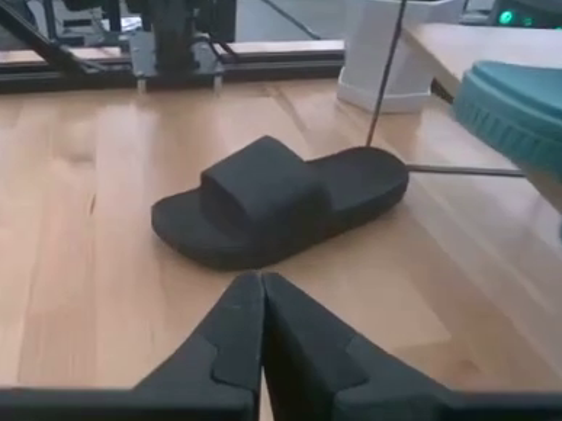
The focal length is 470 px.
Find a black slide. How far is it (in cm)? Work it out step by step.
Position in the image: (273, 203)
Edges: (255, 142), (302, 250)
Apparent span = √((302 - 255)² + (250 - 142)²) = 118 px
Actual span ≈ 9.8 cm
Distance from the camera = focal length · actual span / apparent span = 470 · 9.8 / 118 = 39.0 cm
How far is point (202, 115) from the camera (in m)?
0.602
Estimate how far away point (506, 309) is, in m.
0.341
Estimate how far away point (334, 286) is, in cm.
35.7
